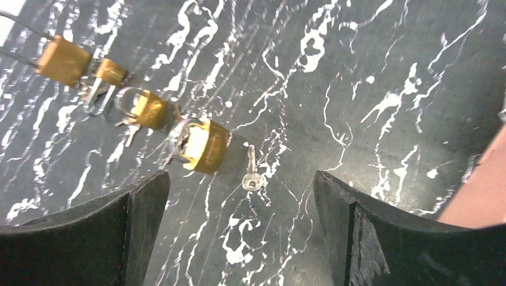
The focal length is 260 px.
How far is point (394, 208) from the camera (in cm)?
8.9
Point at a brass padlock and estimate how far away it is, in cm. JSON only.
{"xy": [197, 136], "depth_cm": 22.5}
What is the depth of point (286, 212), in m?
0.225
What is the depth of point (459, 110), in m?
0.195
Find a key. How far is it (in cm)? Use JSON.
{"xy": [253, 179], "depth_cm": 24.2}
